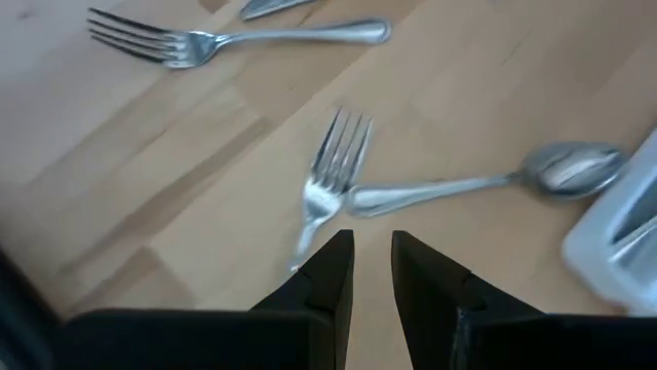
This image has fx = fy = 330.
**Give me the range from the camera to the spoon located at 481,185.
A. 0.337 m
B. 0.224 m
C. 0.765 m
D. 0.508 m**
B.

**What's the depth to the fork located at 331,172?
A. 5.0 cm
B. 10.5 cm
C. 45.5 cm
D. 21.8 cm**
D.

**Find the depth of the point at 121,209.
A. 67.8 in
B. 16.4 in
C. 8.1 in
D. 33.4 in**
C.

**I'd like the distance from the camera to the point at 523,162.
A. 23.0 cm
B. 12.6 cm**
A.

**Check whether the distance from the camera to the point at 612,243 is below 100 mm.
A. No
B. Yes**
A.

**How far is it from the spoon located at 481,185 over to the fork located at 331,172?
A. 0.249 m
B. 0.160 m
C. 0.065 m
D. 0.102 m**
D.

